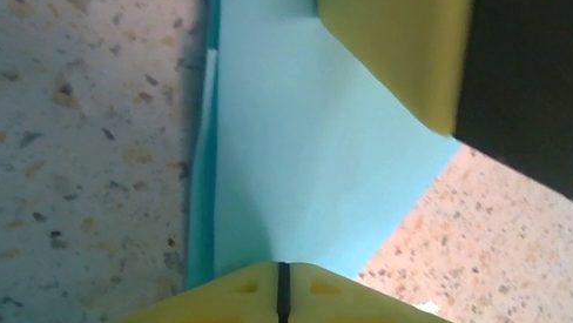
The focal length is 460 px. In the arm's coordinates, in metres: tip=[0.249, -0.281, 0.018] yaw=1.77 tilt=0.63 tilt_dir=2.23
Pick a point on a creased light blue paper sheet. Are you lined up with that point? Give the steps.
Creased light blue paper sheet: pixel (318, 161)
Where the gripper would land, going straight down: (262, 265)
Offset right in the picture ≈ 0.010 m
Offset up in the picture ≈ 0.024 m
Picture right, in the arm's axes = (cos(yaw), sin(yaw)) = (cos(1.77), sin(1.77)) = (-0.198, 0.980)
Picture up, in the arm's axes = (-sin(yaw), cos(yaw)) = (-0.980, -0.198)
Move = offset right · picture right + offset up · picture up = 0.010 · (-0.198, 0.980) + 0.024 · (-0.980, -0.198) = (-0.025, 0.005) m
Target = tip + move = (0.249, -0.281) + (-0.025, 0.005) = (0.224, -0.276) m
Distance to move = √((-0.025)² + 0.005²) = 0.025 m
Lined up (within 0.02 m)? 0.025 ≥ 0.02, so no
